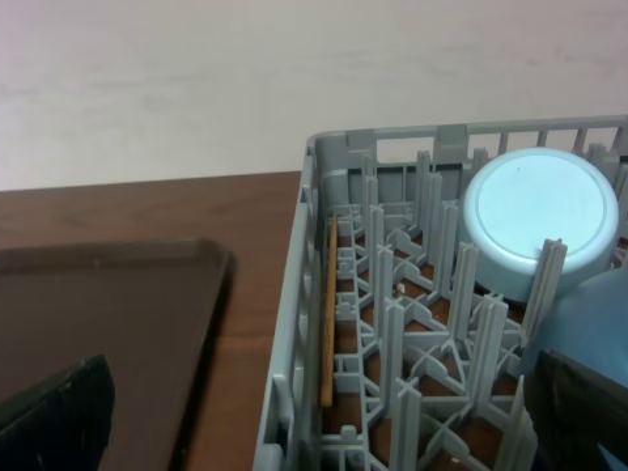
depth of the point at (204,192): 57.0cm.
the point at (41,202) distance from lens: 58.6cm.
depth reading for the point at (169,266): 42.6cm.
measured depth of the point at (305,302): 25.5cm.
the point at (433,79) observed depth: 55.1cm.
